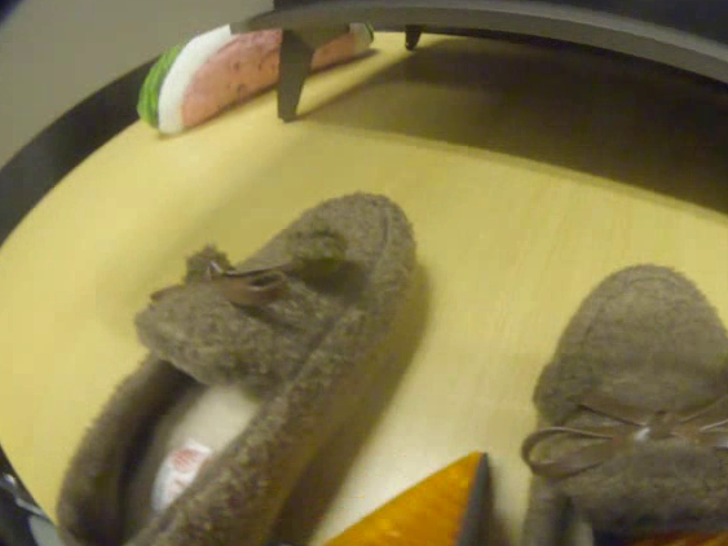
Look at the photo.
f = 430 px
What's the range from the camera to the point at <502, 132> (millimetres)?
About 371 millimeters.
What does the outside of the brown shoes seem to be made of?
Fuzzy, fleece-like fabric
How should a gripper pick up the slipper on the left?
Gently pinch one side of its opening
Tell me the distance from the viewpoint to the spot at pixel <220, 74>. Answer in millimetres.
It's 486 millimeters away.
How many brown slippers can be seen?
There are two brown slippers in view.
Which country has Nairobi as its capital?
Kenya
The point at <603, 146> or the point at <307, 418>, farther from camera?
I'd go with the point at <603, 146>.
